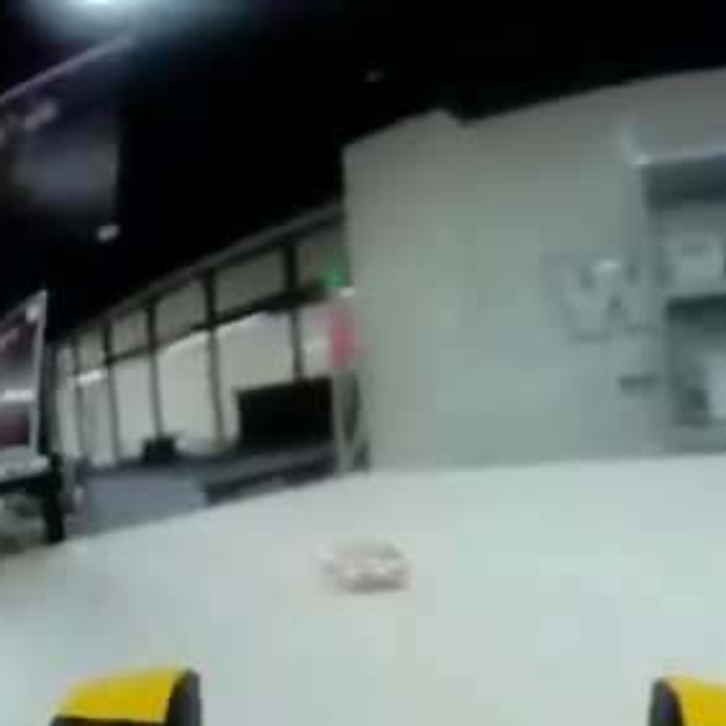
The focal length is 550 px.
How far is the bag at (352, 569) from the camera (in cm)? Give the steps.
Physical size ≈ 7.8 cm
Edge pixels: (321, 569), (409, 569)
Apparent size = 409 − 321 = 88 px
Distance from the camera = focal length × physical size / apparent size = 550 × 7.8 / 88 = 48.8 cm
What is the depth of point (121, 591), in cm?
47.4
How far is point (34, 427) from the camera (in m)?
0.610
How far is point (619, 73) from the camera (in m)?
2.297
